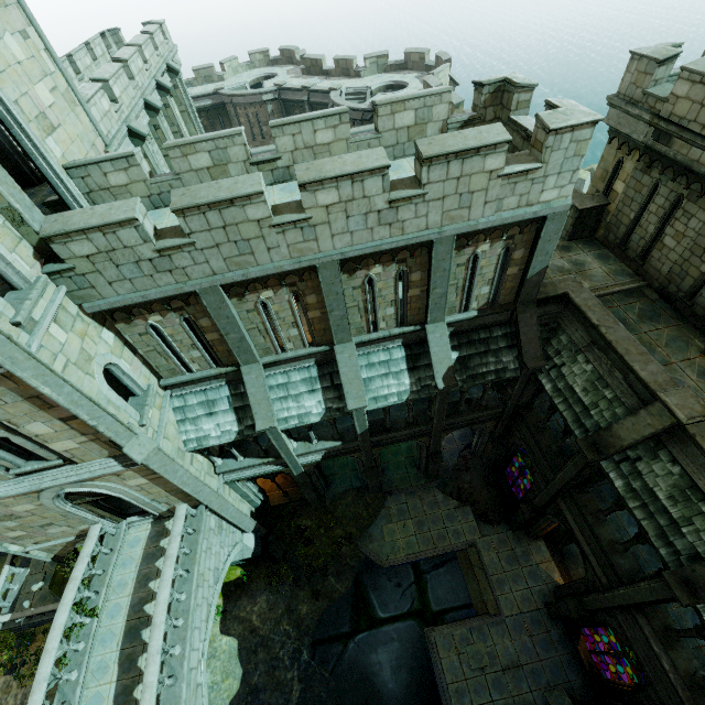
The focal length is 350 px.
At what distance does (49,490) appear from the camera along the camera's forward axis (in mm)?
10578

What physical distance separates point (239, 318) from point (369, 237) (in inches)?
178

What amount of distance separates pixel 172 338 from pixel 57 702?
10.9 metres

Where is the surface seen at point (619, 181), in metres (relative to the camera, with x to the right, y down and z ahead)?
(9.99, -6.40, 13.18)

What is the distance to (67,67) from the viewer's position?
16.7 m

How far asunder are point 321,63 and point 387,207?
35.2m

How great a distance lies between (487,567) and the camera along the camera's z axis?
16781mm

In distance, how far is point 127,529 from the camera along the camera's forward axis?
13695 millimetres

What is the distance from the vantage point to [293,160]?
10500mm

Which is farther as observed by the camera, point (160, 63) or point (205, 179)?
point (160, 63)

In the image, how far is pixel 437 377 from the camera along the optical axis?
1229 cm

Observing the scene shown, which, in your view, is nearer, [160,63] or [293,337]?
[293,337]

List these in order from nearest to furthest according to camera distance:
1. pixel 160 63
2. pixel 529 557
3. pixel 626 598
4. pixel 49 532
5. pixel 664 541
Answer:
pixel 664 541
pixel 626 598
pixel 49 532
pixel 529 557
pixel 160 63

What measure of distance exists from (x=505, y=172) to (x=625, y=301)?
25.8ft

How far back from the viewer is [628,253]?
530 inches

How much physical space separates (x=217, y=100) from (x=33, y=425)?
3928 centimetres

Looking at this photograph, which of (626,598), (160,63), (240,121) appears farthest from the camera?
(240,121)

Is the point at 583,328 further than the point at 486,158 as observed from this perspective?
Yes

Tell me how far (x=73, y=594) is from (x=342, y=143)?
629 inches

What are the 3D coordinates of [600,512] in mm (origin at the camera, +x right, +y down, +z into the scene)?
(8385, 5410, 11898)

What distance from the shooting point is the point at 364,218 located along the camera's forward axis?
339 inches

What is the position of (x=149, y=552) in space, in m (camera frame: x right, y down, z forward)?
(-7.47, 7.35, 12.95)

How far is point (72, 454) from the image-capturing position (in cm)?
984
